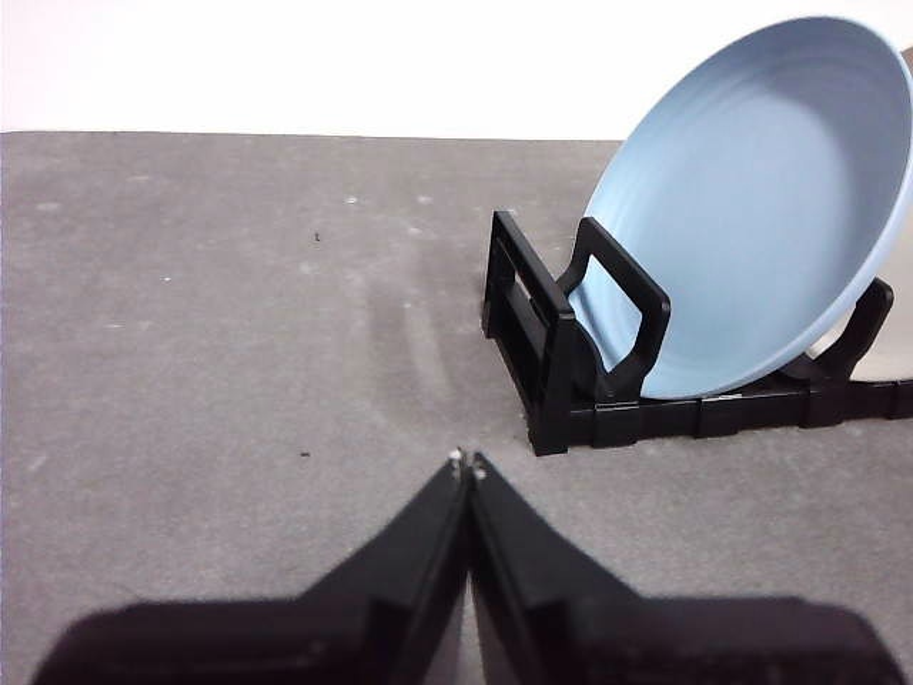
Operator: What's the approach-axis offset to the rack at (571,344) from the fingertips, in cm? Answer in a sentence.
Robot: The fingertips would draw level with the rack at (571,344) after a forward move of 15.1 centimetres.
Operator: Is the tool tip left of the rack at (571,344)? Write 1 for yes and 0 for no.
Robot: 1
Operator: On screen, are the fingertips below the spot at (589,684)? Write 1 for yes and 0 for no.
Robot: 0.
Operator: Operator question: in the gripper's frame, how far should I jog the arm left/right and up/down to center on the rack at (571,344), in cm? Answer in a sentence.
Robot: To line the gripper up with the rack at (571,344) in its own frame, it should move 4.6 centimetres right and 2.8 centimetres down.
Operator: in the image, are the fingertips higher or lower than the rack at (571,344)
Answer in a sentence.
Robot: The fingertips are lower in the image.
